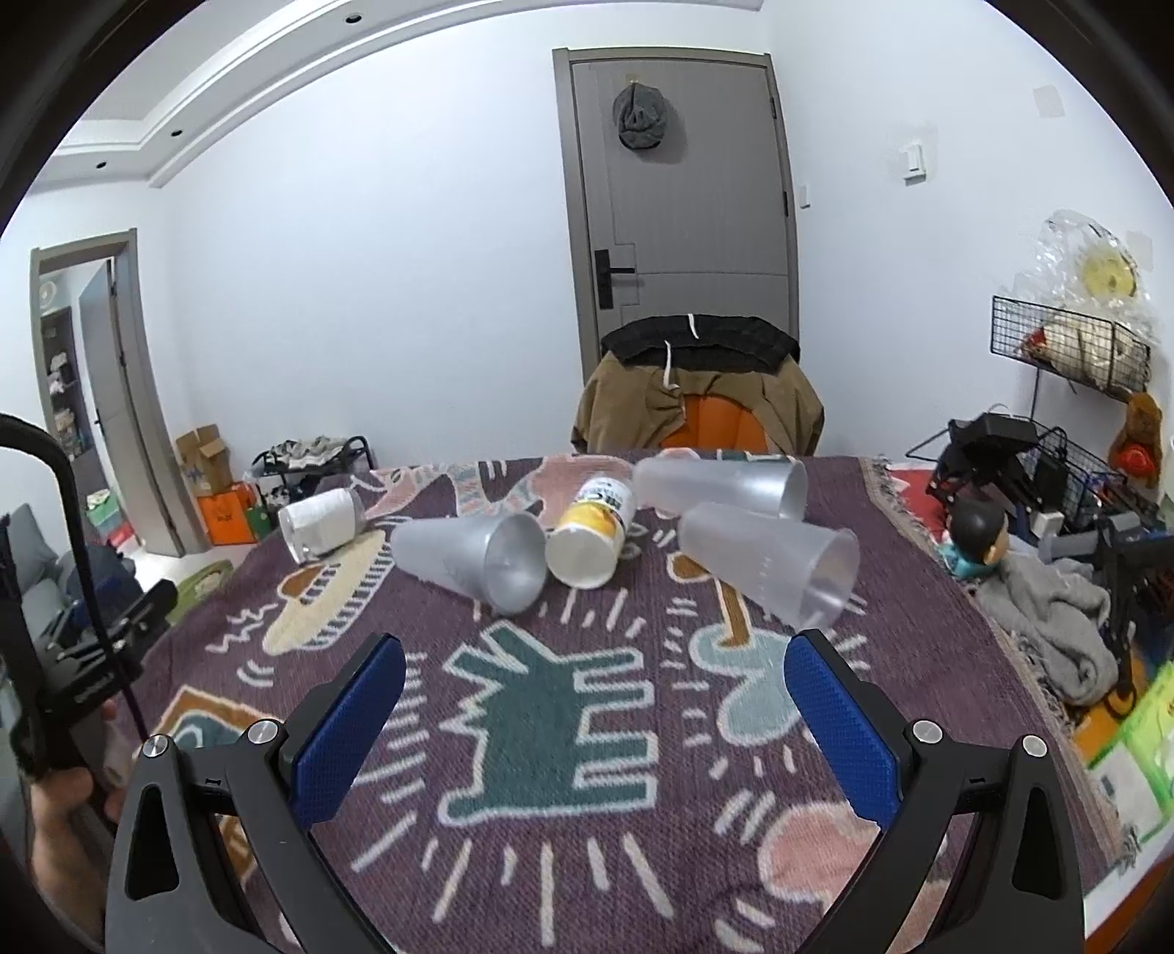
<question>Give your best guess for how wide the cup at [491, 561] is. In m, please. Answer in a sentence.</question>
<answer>For the cup at [491, 561], the width is 0.068 m.</answer>
